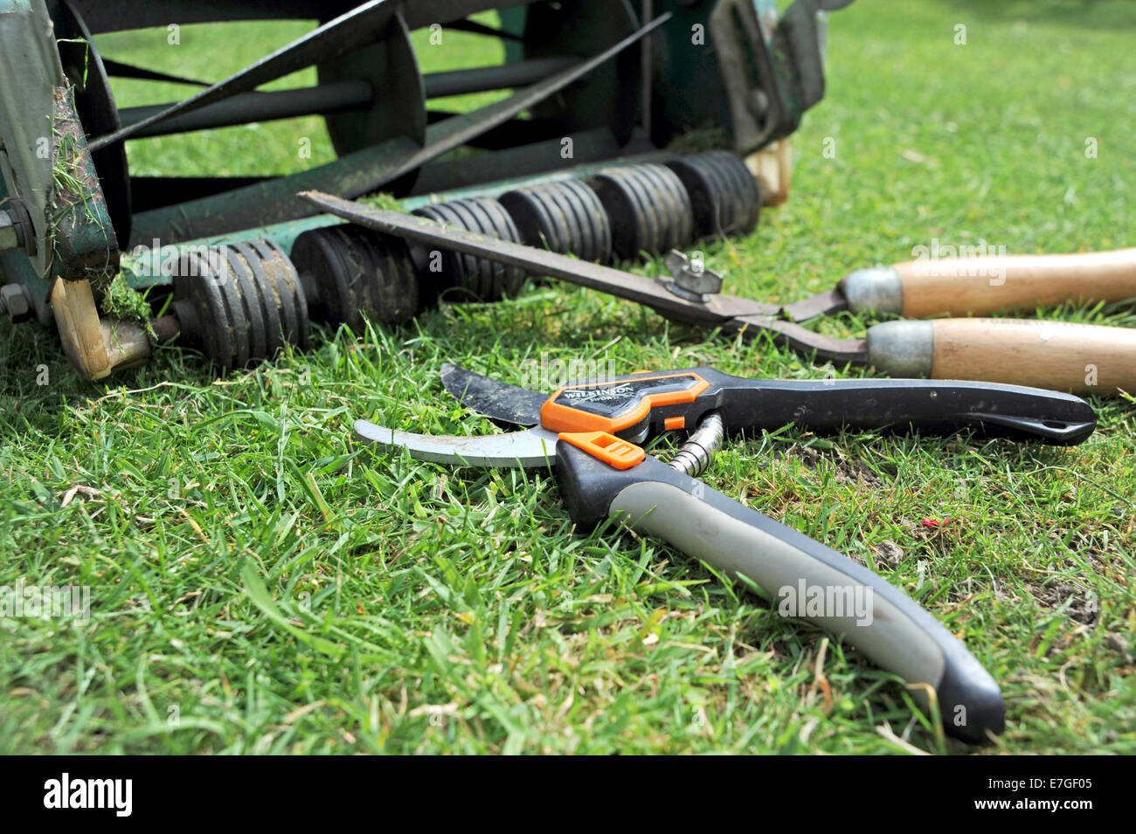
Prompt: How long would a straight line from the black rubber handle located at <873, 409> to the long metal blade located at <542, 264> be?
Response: around 13.2 centimetres

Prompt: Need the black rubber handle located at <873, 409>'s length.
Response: around 15.7 centimetres

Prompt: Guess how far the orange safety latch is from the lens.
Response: around 36.6 centimetres

